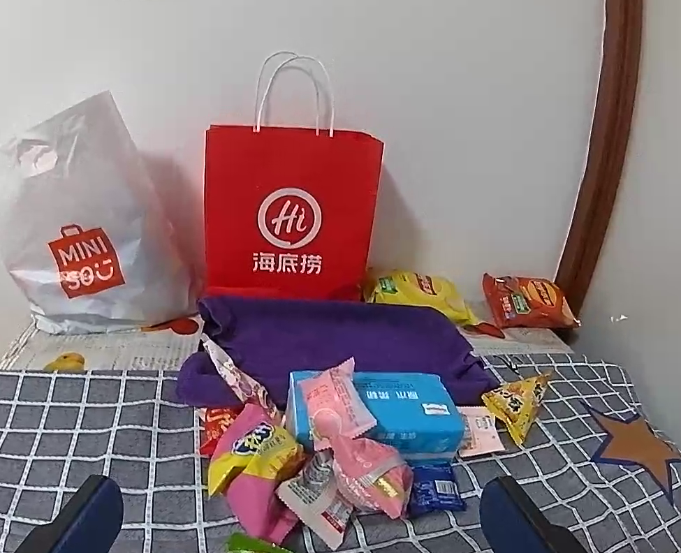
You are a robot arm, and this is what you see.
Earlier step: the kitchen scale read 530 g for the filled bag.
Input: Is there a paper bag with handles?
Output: Yes, there is.
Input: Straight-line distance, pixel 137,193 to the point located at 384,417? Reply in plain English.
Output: The actual distance between pixel 137,193 and the point located at 384,417 is close to 39cm.
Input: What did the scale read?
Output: 530 g
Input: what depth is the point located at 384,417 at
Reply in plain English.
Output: The distance from the camera to the point located at 384,417 comes out to 35cm.
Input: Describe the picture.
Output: Colourful snack packets and a blue pack lie on a checked cloth beside a folded purple cloth, with a red paper bag and a white plastic bag standing against the wall behind.
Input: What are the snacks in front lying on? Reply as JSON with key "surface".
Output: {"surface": "grey and white checked cloth"}
